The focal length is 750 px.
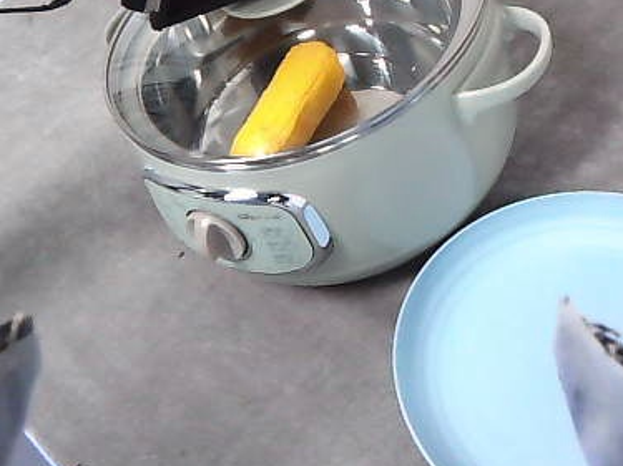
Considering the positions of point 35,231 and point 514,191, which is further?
point 35,231

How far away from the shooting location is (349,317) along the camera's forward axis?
47.2 cm

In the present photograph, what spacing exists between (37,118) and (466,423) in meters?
0.495

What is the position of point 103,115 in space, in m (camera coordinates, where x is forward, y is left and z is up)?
(0.672, 0.188, 0.107)

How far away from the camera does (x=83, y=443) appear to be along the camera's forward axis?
0.476 meters

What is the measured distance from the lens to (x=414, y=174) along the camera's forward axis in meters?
0.407

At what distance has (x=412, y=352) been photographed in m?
0.429

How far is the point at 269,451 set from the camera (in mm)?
436

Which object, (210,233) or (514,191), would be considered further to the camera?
(514,191)

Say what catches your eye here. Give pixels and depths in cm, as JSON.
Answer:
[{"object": "steamer", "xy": [391, 194], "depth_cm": 40.9}, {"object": "plate", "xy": [515, 352], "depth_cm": 42.1}, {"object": "yellow corn", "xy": [291, 100], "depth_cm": 48.2}]

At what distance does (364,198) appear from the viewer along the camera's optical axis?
0.404 meters

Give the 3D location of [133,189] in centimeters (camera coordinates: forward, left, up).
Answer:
(60.1, 14.3, 3.5)

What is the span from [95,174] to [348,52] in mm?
238

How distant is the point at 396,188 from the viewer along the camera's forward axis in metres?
0.407

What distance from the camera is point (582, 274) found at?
43.6cm

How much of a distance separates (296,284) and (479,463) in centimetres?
15.1

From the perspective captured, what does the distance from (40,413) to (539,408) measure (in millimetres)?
314

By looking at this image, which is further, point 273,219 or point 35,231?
point 35,231
